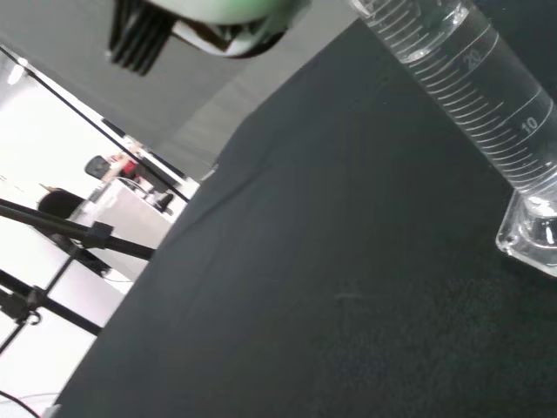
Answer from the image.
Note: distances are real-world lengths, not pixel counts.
Measured point to point, the spot at (76,57) and the spot at (371,301) are 179.7 centimetres apart.
Of the spot at (455,326) and the spot at (30,195), the one sitting further away is the spot at (30,195).
The distance from the camera to the spot at (421,93) is 38.4 centimetres.
From the camera's viewpoint, the farther of the spot at (321,245) and the spot at (371,301) is the spot at (321,245).
